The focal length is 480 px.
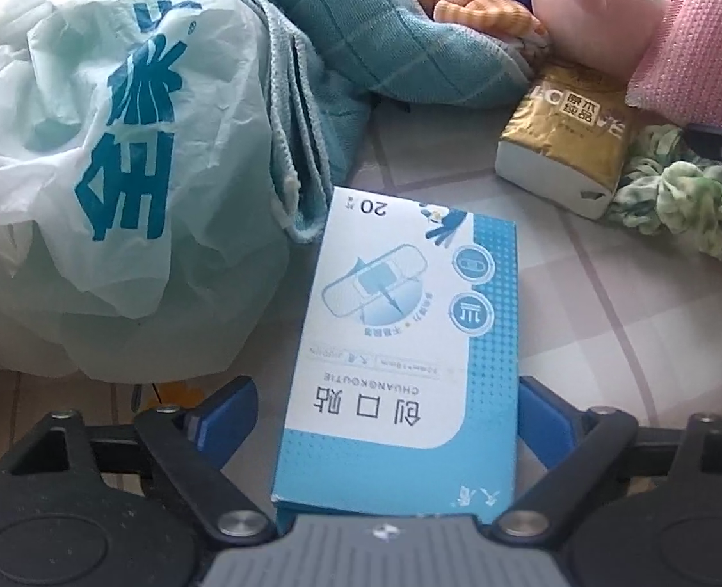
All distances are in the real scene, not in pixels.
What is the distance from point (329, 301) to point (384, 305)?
17 millimetres

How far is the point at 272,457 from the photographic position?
17.0 centimetres

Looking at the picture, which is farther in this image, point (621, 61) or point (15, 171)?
point (621, 61)

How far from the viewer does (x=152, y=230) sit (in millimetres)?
113

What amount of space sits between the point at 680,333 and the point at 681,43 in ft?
0.452

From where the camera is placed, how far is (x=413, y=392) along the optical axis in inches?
5.22

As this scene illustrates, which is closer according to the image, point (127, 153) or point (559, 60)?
point (127, 153)

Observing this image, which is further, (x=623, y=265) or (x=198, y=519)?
(x=623, y=265)

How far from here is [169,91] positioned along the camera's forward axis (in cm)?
11.6

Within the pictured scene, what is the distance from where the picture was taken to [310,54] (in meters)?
0.186

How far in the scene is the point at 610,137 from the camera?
190mm

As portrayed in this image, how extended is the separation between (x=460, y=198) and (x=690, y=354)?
0.401ft

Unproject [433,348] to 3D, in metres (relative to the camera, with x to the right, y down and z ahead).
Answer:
(0.021, 0.016, 0.140)

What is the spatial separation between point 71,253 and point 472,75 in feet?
0.587

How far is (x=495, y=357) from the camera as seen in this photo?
13.9 cm

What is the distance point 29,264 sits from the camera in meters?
0.126

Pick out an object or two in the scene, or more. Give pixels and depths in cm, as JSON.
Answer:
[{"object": "gold tissue pack", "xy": [566, 136], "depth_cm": 18.8}, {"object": "green scrunchie", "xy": [675, 196], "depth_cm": 14.8}, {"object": "teal towel", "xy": [354, 27], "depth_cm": 19.8}, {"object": "checked tablecloth", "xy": [603, 315], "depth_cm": 17.9}, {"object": "blue-and-white bandage box", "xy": [404, 348], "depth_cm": 13.9}]

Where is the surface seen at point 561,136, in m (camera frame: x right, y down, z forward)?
(0.087, -0.068, 0.188)
